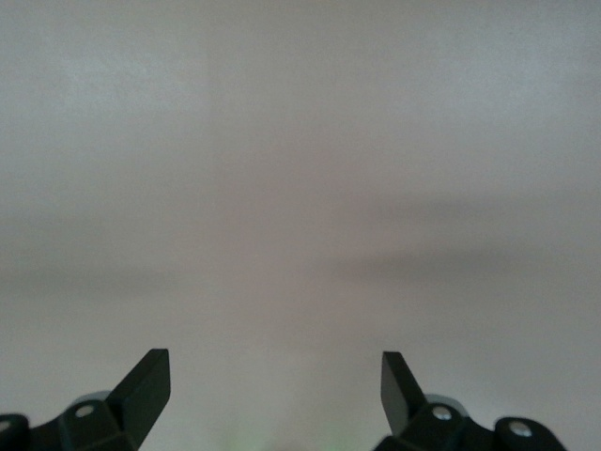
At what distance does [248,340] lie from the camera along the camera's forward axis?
1.817 ft

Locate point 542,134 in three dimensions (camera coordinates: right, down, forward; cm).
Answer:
(32.3, -12.4, 48.5)

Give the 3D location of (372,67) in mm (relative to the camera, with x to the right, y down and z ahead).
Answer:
(88, -202, 458)

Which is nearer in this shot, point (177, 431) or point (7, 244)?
point (7, 244)

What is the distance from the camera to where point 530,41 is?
455 millimetres

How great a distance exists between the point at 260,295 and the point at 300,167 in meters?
0.195

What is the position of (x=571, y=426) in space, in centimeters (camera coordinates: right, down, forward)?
(45.4, 33.7, 61.0)

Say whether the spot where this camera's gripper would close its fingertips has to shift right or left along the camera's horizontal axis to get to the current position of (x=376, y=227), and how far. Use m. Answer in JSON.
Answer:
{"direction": "right", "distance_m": 0.114}

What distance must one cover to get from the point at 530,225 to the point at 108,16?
24.43 inches

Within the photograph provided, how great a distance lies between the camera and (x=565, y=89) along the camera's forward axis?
0.471 meters

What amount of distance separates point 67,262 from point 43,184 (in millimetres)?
112

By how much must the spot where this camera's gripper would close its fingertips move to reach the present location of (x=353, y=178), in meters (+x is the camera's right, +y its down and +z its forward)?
(0.080, -0.126, 0.330)

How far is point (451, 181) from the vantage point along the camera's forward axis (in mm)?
499

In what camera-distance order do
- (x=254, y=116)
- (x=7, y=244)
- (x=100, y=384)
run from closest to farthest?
(x=254, y=116), (x=7, y=244), (x=100, y=384)

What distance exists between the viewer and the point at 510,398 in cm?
59.4

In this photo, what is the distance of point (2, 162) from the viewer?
47.3 centimetres

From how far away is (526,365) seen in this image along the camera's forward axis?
1.896 feet

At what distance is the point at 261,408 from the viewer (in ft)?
1.926

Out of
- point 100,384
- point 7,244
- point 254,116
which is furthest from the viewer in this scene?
point 100,384

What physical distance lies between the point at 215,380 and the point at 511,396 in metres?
0.483

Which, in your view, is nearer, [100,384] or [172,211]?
[172,211]

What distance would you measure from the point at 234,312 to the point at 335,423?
259 mm

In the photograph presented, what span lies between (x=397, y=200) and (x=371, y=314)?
0.176 metres

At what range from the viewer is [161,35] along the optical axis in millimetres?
440

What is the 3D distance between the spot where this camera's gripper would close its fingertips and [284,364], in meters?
0.431

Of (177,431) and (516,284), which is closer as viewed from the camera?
(516,284)

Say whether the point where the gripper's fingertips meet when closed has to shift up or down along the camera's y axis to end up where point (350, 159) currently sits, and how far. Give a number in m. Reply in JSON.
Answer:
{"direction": "up", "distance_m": 0.150}
